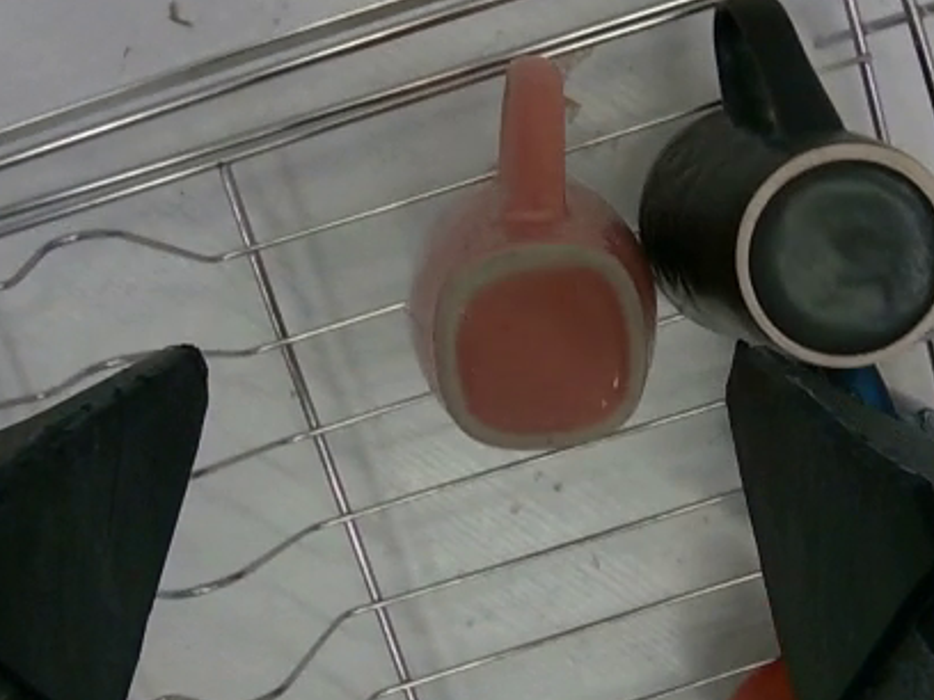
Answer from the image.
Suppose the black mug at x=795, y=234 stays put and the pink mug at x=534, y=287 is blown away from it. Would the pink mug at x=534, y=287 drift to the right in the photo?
no

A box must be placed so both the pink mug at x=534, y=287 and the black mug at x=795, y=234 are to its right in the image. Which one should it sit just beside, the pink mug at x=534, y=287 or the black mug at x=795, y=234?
the pink mug

